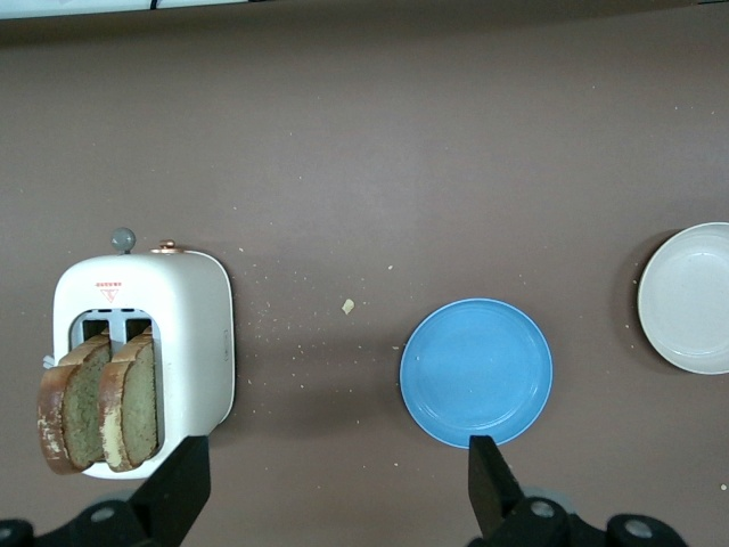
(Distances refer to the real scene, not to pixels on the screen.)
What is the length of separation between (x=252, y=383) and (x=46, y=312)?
0.943 feet

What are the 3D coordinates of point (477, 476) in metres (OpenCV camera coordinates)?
(0.034, 0.061, 0.136)

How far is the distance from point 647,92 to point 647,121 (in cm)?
3.6

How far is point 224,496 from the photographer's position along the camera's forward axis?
59.7 centimetres

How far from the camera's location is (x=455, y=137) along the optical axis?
1.873 ft

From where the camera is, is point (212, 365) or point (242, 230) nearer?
point (212, 365)

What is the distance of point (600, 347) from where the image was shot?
590 millimetres

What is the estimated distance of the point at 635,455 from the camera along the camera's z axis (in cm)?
59.9

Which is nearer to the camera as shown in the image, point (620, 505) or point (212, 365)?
point (212, 365)

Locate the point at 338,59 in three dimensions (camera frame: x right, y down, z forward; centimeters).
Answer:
(-3.8, -28.0, 56.3)

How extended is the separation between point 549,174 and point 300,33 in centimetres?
37.0

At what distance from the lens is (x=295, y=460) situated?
1.951 feet

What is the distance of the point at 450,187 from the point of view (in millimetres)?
575

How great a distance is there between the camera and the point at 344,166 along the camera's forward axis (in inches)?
22.50

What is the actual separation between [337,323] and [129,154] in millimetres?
347

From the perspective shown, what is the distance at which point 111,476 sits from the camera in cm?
42.8
